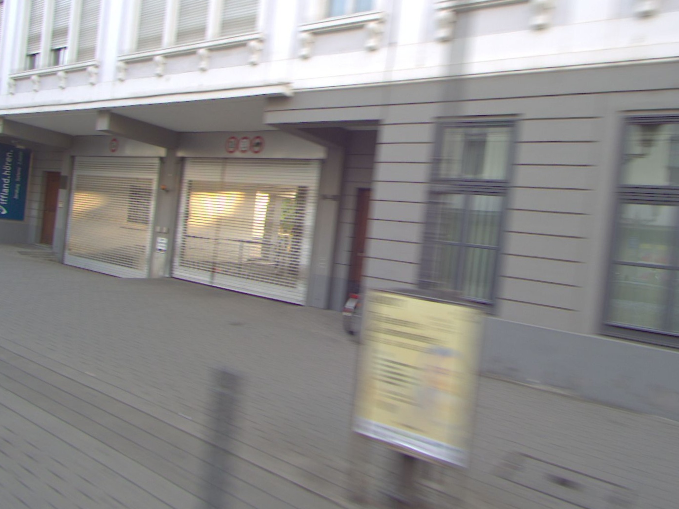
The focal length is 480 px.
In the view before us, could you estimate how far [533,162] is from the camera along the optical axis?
19.3 ft

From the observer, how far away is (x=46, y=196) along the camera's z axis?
1787 centimetres

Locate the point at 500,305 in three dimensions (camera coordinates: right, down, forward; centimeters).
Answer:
(207, 63, 607)

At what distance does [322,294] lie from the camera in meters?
10.1

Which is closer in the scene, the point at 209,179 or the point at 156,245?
the point at 209,179

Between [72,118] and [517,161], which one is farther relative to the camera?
[72,118]

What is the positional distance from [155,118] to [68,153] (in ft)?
21.9

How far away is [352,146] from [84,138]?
33.7ft

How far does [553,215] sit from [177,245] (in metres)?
9.98

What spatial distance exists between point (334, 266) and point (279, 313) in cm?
152

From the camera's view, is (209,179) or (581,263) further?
(209,179)

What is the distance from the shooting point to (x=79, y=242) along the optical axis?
52.6 ft

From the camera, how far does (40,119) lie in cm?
1387

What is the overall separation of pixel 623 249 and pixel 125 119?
11.0 metres

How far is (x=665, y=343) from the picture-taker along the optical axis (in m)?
4.98

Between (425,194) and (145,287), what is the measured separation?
7.06 metres

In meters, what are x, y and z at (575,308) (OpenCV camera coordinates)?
(2.82, 0.62, 5.53)

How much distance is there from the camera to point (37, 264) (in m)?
14.1

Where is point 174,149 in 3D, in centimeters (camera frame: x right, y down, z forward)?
(-429, -266, 1322)

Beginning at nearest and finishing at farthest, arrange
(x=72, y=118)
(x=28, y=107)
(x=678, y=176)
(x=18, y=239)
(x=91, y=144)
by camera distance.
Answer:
(x=678, y=176) → (x=72, y=118) → (x=28, y=107) → (x=91, y=144) → (x=18, y=239)

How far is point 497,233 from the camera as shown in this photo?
6730 mm

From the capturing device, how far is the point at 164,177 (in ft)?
44.0

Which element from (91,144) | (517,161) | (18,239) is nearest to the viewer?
(517,161)
